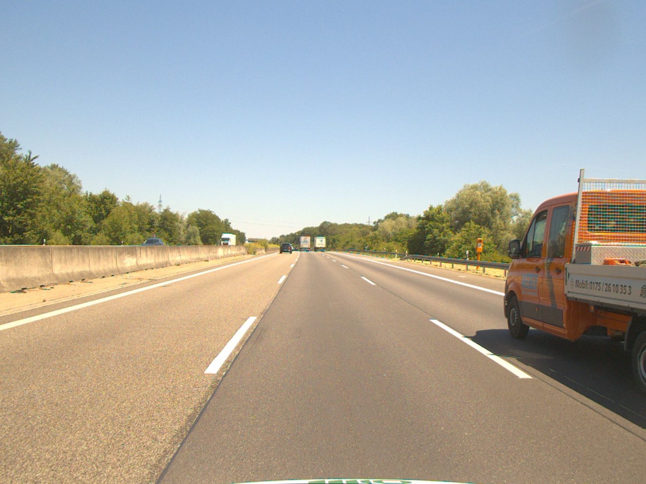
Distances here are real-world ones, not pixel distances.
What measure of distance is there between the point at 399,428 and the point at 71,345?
230 inches

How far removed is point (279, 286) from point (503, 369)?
1484 cm

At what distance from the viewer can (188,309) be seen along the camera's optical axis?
571 inches

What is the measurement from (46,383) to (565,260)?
6.82 metres

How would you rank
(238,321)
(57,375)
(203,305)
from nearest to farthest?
(57,375) → (238,321) → (203,305)

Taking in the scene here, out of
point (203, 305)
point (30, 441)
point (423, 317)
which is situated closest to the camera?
point (30, 441)

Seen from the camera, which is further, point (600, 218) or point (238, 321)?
point (238, 321)

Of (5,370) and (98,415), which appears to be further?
(5,370)

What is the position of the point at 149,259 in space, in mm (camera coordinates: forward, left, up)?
(33505, 8883, -859)

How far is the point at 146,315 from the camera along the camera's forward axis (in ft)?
43.0

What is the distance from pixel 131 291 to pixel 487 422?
1509 centimetres

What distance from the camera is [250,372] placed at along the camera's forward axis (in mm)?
7583

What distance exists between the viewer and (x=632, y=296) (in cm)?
714

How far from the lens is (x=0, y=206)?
6443 centimetres

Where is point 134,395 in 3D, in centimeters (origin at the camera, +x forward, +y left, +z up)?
(632, 182, -142)

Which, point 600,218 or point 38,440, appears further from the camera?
point 600,218

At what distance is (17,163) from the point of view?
65.9 m

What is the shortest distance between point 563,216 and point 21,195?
65.5 m

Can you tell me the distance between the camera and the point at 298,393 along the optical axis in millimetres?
6652

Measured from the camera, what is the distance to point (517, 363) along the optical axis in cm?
844

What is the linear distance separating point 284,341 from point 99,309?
5922 millimetres

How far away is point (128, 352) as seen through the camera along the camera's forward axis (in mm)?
8740

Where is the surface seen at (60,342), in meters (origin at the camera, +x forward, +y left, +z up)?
(9.51, 3.82, -1.39)
